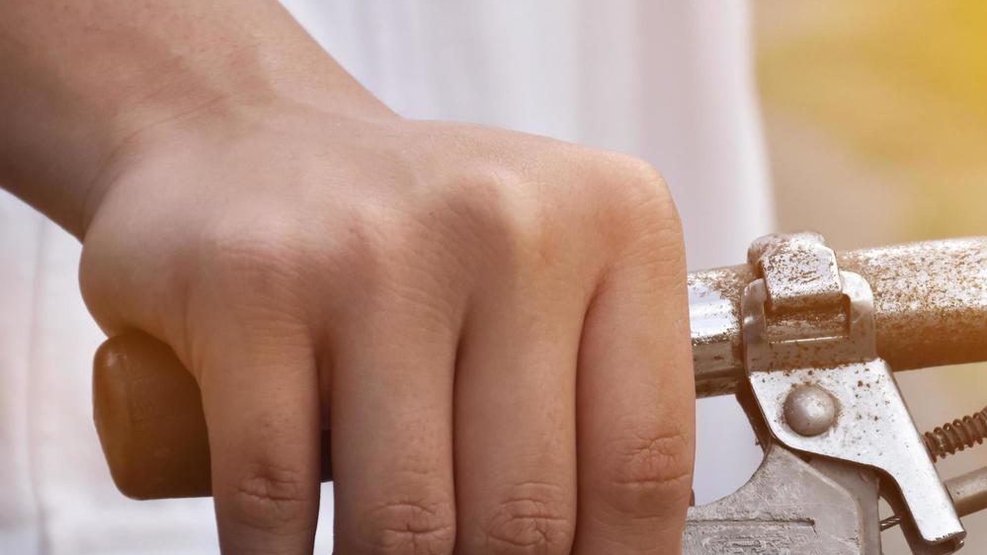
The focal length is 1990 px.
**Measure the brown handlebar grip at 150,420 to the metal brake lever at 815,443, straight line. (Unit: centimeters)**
11.6

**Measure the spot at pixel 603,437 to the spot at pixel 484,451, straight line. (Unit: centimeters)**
2.1

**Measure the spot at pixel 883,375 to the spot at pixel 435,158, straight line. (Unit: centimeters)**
8.9

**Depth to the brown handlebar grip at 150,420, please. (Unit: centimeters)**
33.8

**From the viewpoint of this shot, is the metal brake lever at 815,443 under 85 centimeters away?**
yes

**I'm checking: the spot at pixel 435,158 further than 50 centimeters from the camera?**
no

